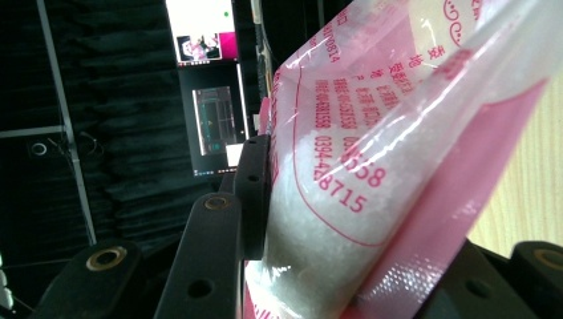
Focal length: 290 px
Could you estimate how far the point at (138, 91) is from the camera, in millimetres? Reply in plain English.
In camera coordinates, the point at (138, 91) has a depth of 2265 millimetres.
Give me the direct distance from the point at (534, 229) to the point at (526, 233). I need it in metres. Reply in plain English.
The direct distance between the point at (534, 229) and the point at (526, 233) works out to 0.009 metres.
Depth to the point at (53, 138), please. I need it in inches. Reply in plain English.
From the viewpoint of this photo, the point at (53, 138) is 91.1 inches away.
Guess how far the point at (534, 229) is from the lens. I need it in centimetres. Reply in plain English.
Looking through the camera, the point at (534, 229) is about 23.6 centimetres away.
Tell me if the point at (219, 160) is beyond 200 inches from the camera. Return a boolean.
False
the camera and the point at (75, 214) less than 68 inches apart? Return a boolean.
False
